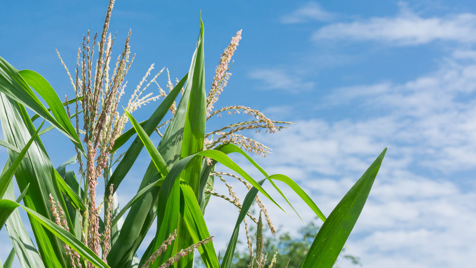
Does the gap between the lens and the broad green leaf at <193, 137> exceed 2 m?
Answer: no
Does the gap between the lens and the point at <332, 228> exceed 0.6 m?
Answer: yes
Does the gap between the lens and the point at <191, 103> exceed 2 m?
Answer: no
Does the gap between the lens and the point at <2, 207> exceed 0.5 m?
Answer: yes
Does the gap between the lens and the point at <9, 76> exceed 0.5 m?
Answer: yes
